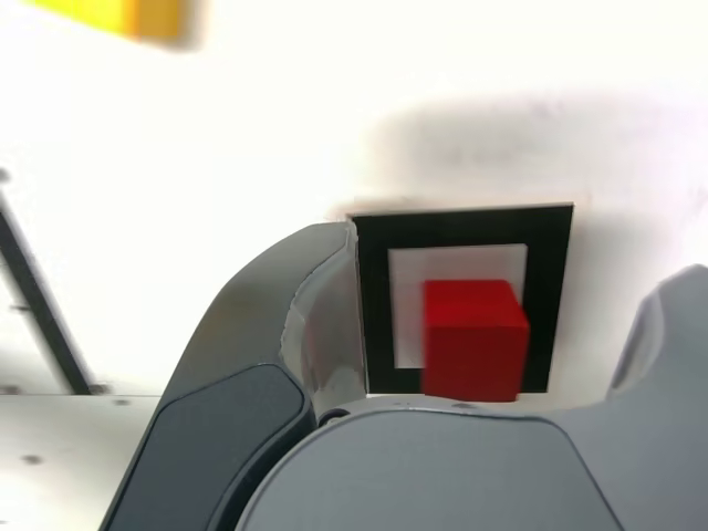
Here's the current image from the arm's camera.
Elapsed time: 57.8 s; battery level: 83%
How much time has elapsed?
The elapsed time is 57.8 s.
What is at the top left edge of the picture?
It is a yellow and orange block-like object, partly cut off by the edge.
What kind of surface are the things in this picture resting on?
A bright white flat surface
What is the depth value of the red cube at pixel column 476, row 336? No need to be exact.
about 175 millimetres
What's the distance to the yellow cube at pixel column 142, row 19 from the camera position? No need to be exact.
about 139 millimetres
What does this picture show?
A grey gripper is open around a red cube that sits by a black square outline on a white surface, with part of a yellow object farther off.
